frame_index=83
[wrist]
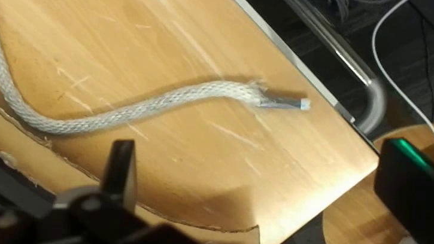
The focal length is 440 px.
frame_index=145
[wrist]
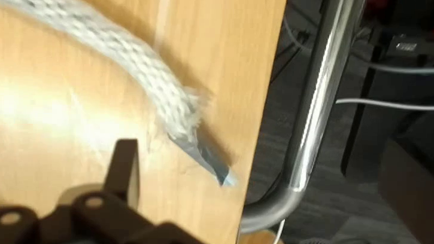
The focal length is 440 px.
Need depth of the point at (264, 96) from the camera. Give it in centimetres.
Around 27.7 cm.
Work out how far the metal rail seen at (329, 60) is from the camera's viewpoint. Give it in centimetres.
Its depth is about 30.3 cm.
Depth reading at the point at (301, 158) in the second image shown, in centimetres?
I'd say 34.1 cm.
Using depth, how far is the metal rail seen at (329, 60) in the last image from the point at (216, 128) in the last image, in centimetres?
About 9.1 cm.
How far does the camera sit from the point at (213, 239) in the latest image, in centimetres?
33.8 cm, roughly.
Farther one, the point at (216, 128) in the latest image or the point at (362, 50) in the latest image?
Looks like the point at (362, 50) in the latest image.
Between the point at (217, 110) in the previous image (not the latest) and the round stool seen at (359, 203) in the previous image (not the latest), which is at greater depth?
The more distant is the round stool seen at (359, 203) in the previous image (not the latest).
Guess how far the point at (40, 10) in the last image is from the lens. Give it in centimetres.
Looks like 20.8 cm.
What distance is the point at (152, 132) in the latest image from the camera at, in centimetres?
Looks like 27.3 cm.
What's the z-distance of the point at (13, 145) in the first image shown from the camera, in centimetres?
I'd say 48.5 cm.
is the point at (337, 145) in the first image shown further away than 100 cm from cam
No.
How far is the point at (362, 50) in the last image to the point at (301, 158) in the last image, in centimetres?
I'd say 15.4 cm.
